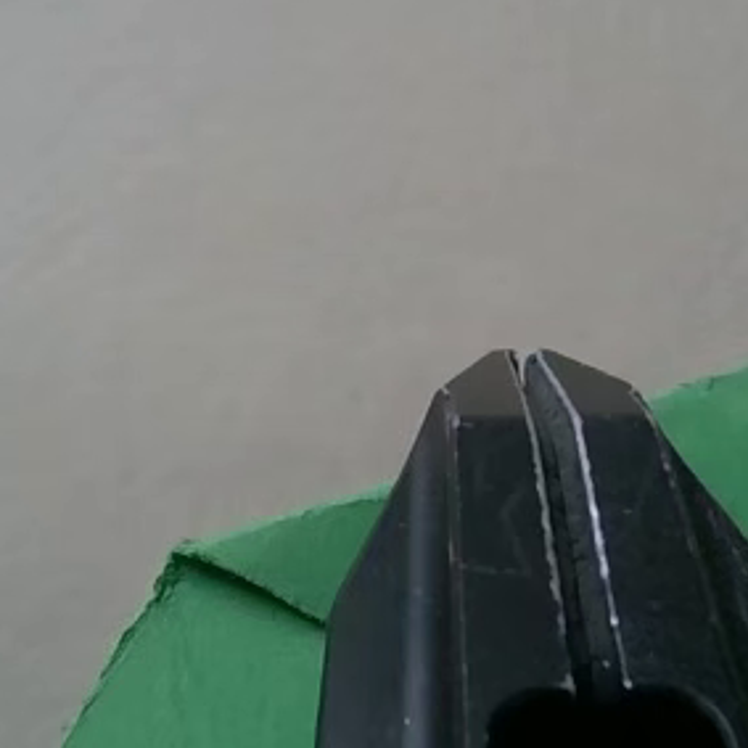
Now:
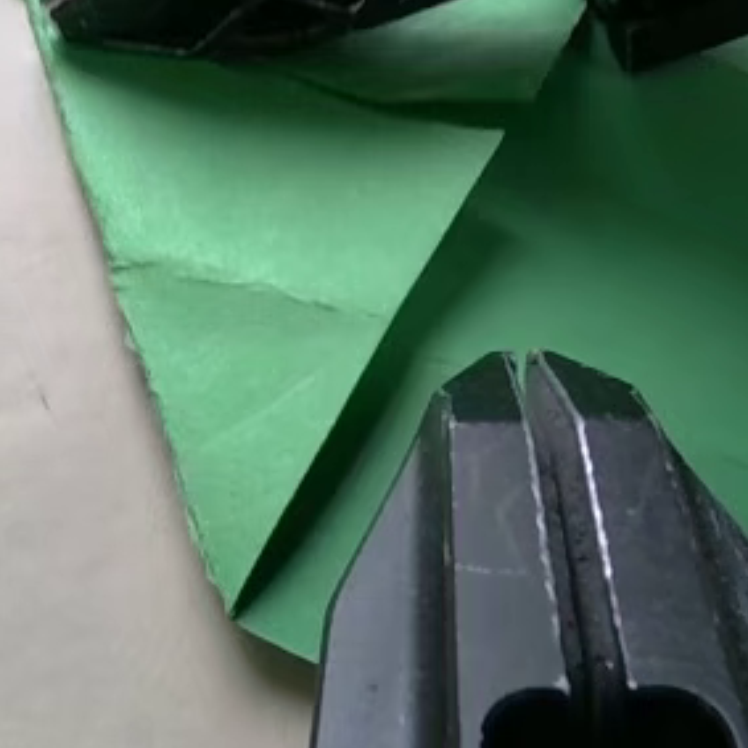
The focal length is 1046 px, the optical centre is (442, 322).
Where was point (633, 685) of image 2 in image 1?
on the gripper
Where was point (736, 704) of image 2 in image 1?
on the gripper
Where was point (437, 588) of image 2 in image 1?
on the gripper
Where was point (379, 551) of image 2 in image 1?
on the gripper
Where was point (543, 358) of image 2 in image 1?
on the gripper
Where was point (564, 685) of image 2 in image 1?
on the gripper
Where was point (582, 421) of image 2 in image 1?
on the gripper
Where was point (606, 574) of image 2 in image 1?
on the gripper
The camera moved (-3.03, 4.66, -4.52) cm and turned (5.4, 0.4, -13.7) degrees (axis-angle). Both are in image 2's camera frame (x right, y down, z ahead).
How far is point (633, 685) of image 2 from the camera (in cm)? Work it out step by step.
Same point in image 1: it moves with the camera, so can't triangulate
Estimated depth ≈ 5.8 cm
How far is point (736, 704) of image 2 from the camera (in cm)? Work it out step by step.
Same point in image 1: it moves with the camera, so can't triangulate
Estimated depth ≈ 5.8 cm
